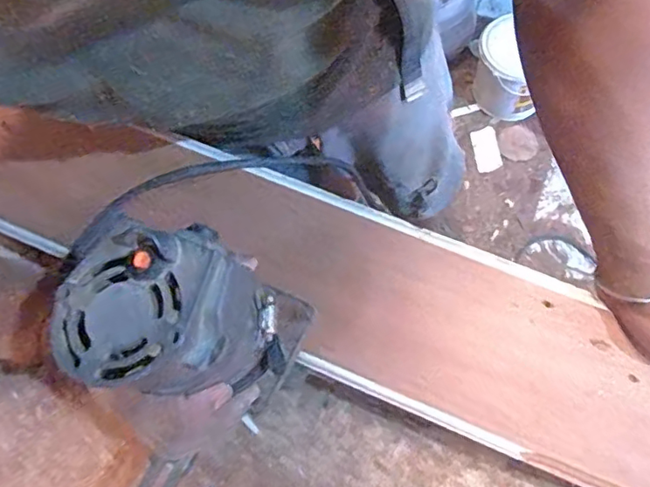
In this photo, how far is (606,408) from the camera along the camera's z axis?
14.68 inches

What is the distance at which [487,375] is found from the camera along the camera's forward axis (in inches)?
15.90

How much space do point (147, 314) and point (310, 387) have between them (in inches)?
9.48

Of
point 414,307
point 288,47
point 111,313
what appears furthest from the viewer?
point 414,307

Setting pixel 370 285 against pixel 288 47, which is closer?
pixel 288 47

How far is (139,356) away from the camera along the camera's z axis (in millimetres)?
287

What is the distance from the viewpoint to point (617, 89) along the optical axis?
25.6cm

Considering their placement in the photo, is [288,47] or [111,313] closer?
[111,313]

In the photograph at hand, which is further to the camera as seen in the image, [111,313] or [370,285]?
[370,285]

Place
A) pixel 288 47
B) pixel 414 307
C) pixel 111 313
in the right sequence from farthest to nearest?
pixel 414 307 > pixel 288 47 > pixel 111 313

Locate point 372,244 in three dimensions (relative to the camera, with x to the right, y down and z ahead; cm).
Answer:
(4.2, -0.1, 44.7)

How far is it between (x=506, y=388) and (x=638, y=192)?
0.174 m

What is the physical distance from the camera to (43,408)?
1.796 ft

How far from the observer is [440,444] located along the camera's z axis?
1.543 ft

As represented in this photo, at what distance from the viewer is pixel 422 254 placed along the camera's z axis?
43.5 cm

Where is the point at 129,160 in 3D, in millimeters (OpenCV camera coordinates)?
(-158, -76, 510)

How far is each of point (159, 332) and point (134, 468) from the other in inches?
11.21

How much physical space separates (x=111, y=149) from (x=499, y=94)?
3.319 ft

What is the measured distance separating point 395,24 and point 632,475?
1.278 feet

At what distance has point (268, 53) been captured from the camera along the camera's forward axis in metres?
0.345

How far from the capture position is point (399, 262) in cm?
43.9

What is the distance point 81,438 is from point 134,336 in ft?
0.964

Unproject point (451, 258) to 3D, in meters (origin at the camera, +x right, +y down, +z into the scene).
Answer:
(0.103, 0.011, 0.428)
